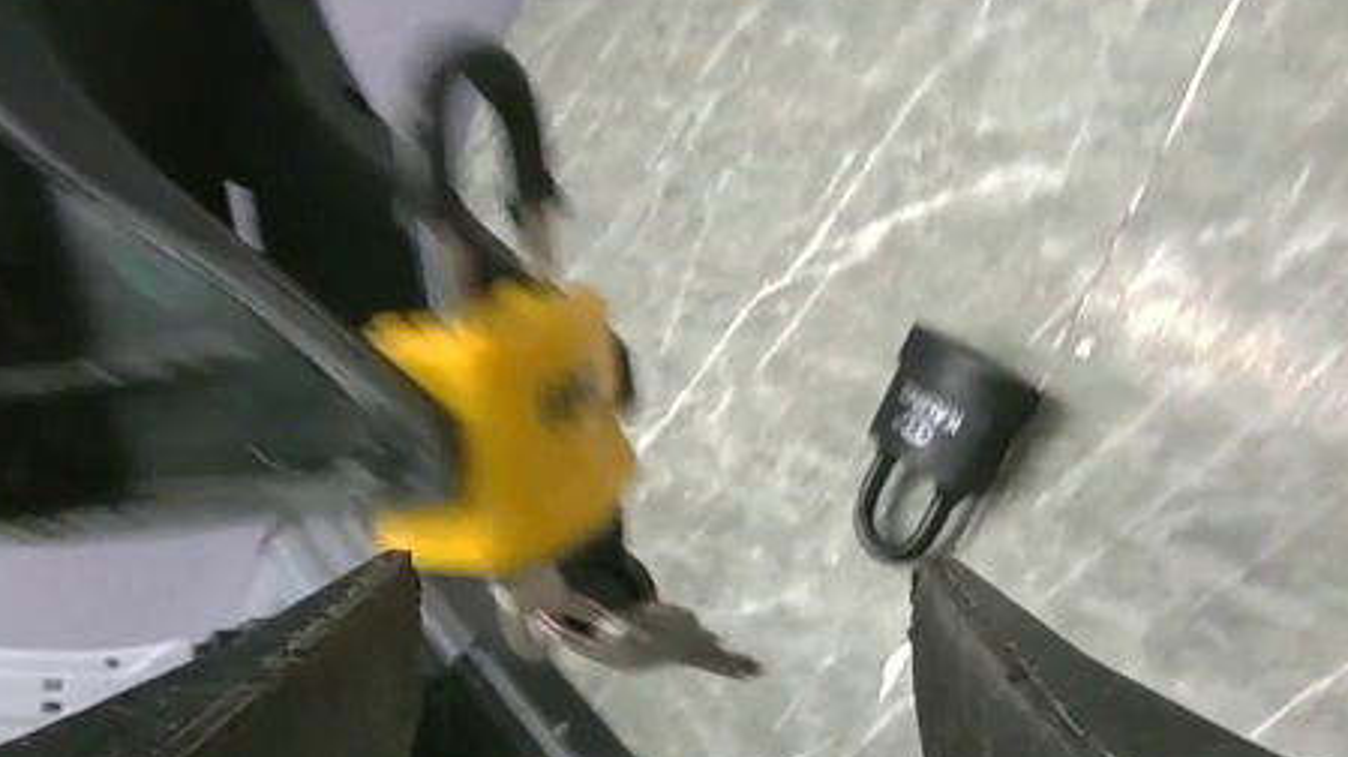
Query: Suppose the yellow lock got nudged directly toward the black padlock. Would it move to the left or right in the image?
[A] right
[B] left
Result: [A] right
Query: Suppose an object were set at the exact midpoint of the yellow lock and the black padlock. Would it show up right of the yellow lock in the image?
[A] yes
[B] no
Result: [A] yes
